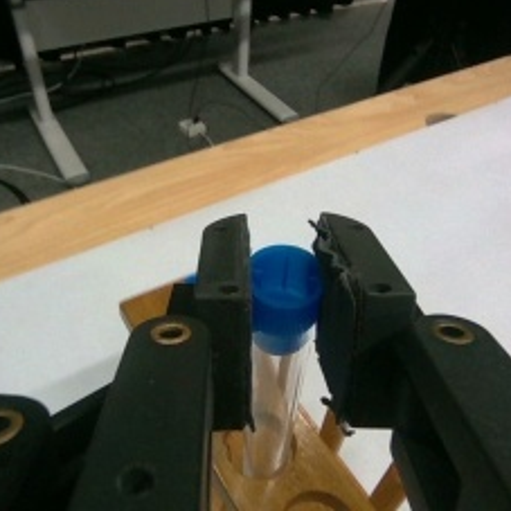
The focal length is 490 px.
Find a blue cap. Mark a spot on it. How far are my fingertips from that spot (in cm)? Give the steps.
Where the fingertips would meet: pixel (277, 274), depth ~ 11.4 cm
Blue cap: pixel (287, 282), depth ~ 9.6 cm
Ahead = object depth - fingertip depth = 9.6 - 11.4 = -1.8 cm
Right of the fingertips ~ 0.0 cm
Down from the fingertips ~ 0.0 cm
Straight-line distance = sqrt(ahead**2 + right**2 + down**2) = sqrt((-1.8)**2 + 0.0**2 + 0.0**2) = 1.8 cm
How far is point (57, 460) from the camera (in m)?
0.062
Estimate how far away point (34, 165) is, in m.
1.481
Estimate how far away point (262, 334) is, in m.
0.094
